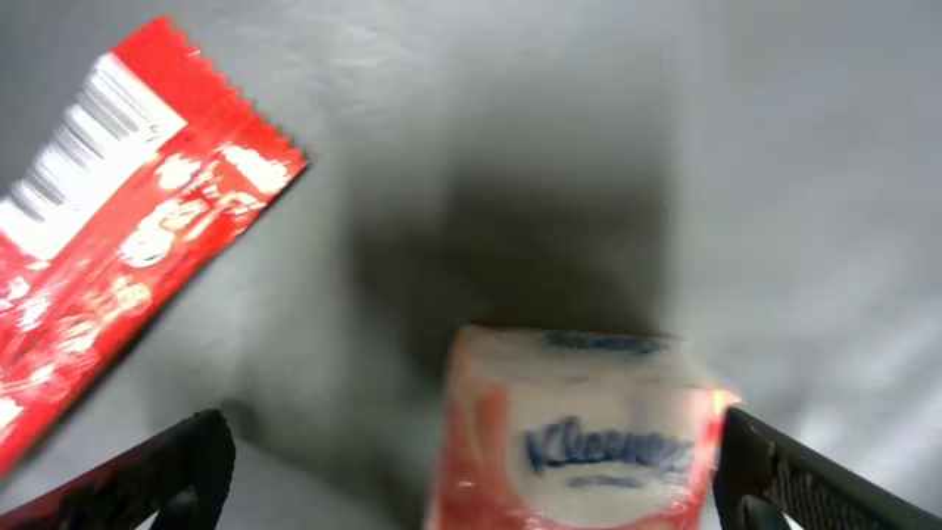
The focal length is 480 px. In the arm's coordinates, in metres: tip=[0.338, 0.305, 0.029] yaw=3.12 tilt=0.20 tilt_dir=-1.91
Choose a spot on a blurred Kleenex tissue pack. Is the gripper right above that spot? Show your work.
Blurred Kleenex tissue pack: at (590, 440)
Going straight down, the gripper lands at: (468, 435)
Error right in the picture ≈ 0.019 m
Error up in the picture ≈ 0.012 m
Picture right, in the arm's axes = (cos(yaw), sin(yaw)) = (cos(3.12), sin(3.12)) = (-1.000, 0.022)
Picture up, in the arm's axes = (-sin(yaw), cos(yaw)) = (-0.022, -1.000)
Move = error right * picture right + error up * picture up = 0.019 * (-1.000, 0.022) + 0.012 * (-0.022, -1.000) = (-0.019, -0.012) m
Goal = tip + move = (0.338, 0.305) + (-0.019, -0.012) = (0.319, 0.293) m
Length of the move = sqrt((-0.019)^2 + (-0.012)^2) = 0.022 m
Lined up (within 0.02 m)? 0.022 >= 0.02, so no
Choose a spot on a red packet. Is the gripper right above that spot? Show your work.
Red packet: at (119, 221)
Going straight down, the gripper lands at: (468, 435)
Error right in the picture ≈ -0.062 m
Error up in the picture ≈ 0.043 m
Picture right, in the arm's axes = (cos(yaw), sin(yaw)) = (cos(3.12), sin(3.12)) = (-1.000, 0.022)
Picture up, in the arm's axes = (-sin(yaw), cos(yaw)) = (-0.022, -1.000)
Move = error right * picture right + error up * picture up = -0.062 * (-1.000, 0.022) + 0.043 * (-0.022, -1.000) = (0.061, -0.044) m
Goal = tip + move = (0.338, 0.305) + (0.061, -0.044) = (0.399, 0.261) m
Length of the move = sqrt(0.061^2 + (-0.044)^2) = 0.075 m
Lined up (within 0.02 m)? 0.075 >= 0.02, so no
